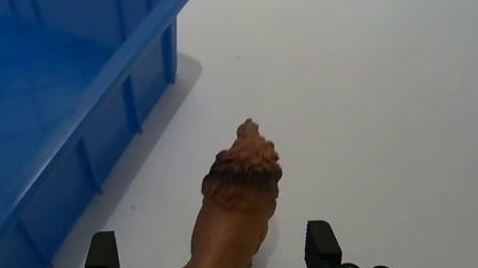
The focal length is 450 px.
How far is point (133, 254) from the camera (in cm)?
23.0
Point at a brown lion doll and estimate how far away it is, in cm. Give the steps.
Position in the image: (228, 213)
Edges: (196, 220), (262, 240)
Size in the image = √((262 − 196)² + (240 − 220)²) = 69 px
Actual size ≈ 3.0 cm
Distance from the camera = focal length × actual size ÷ size in the image = 450 × 3.0 ÷ 69 = 19.6 cm
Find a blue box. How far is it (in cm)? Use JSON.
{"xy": [120, 107], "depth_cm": 24.3}
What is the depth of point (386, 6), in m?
0.370
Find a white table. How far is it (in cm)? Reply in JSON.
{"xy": [429, 91], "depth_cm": 30.9}
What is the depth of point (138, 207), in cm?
24.7
